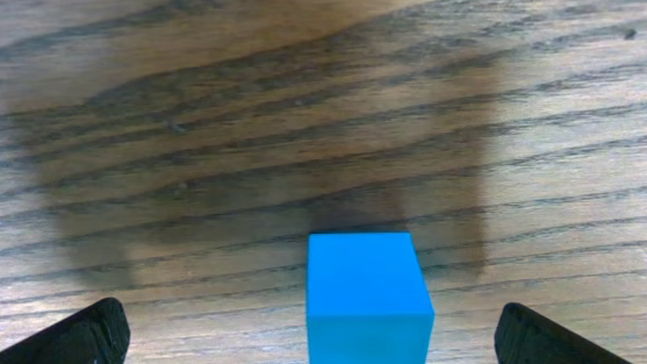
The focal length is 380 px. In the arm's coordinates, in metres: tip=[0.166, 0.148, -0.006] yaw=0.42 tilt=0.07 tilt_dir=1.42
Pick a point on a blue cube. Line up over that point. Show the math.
Blue cube: at (368, 306)
Spot straight below the gripper: (313, 317)
Error right in the image ≈ 0.012 m
Error up in the image ≈ 0.018 m
Image right, in the arm's axes = (cos(yaw), sin(yaw)) = (cos(0.42), sin(0.42)) = (0.913, 0.408)
Image up, in the arm's axes = (-sin(yaw), cos(yaw)) = (-0.408, 0.913)
Move = error right × image right + error up × image up = 0.012 × (0.913, 0.408) + 0.018 × (-0.408, 0.913) = (0.004, 0.021) m
New position = tip + move = (0.166, 0.148) + (0.004, 0.021) = (0.170, 0.169) m
Distance to move = √(0.004² + 0.021²) = 0.021 m
Already lined up (within 0.02 m)? 0.021 ≥ 0.02, so no
